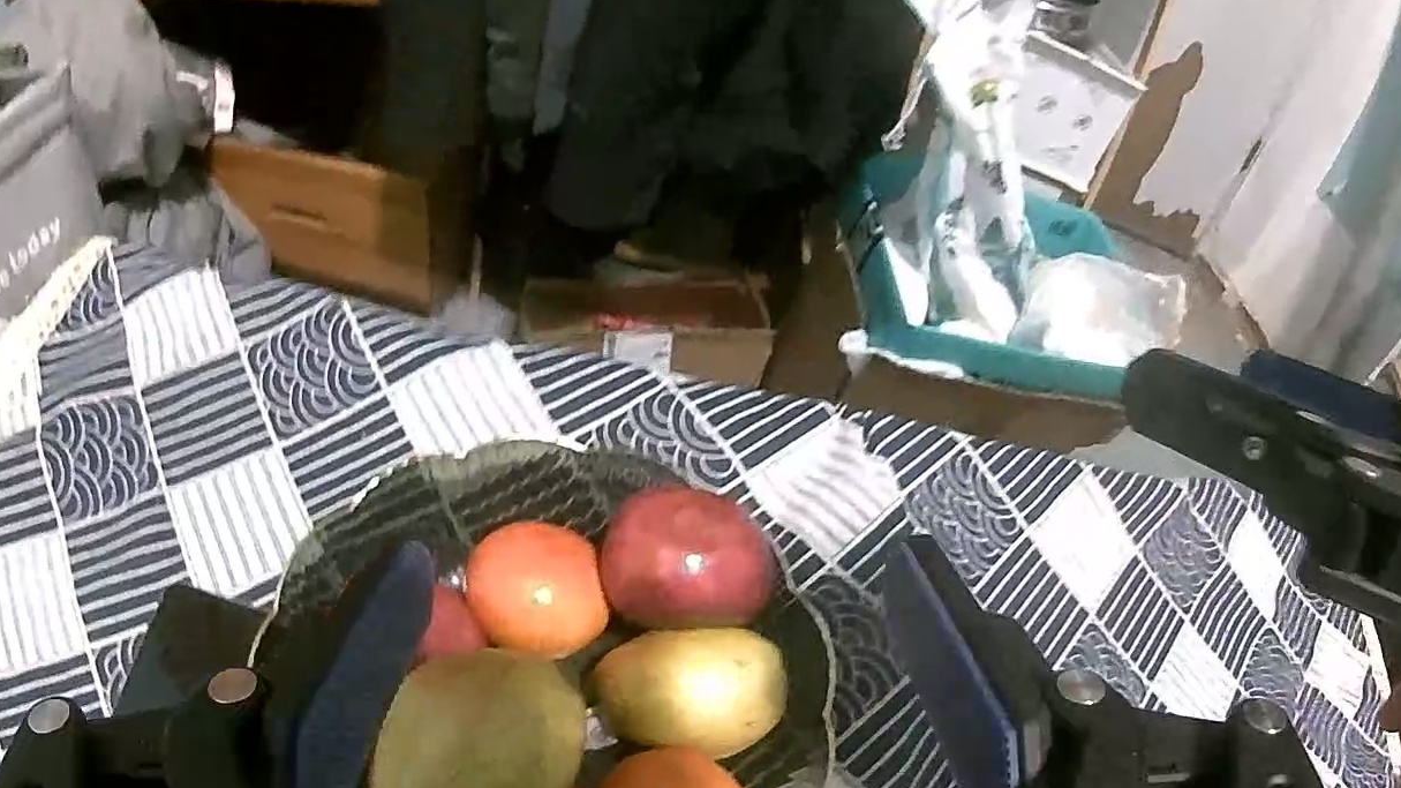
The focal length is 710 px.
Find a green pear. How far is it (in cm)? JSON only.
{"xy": [482, 749], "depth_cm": 19.3}
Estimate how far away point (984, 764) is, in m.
0.067
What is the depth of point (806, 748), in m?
0.258
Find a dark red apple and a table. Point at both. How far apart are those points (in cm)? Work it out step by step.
Dark red apple: at (687, 555), depth ≈ 27.3 cm
Table: at (1097, 565), depth ≈ 39.5 cm
Gap across the image ≈ 29.3 cm
Depth gap = 39.5 - 27.3 = 12.2 cm
Distance = √(gap across the image² + depth gap²) = √(29.3² + 12.2²) = 31.7 cm
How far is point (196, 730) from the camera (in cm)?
6.0
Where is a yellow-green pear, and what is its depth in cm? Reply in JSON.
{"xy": [692, 688], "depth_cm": 25.4}
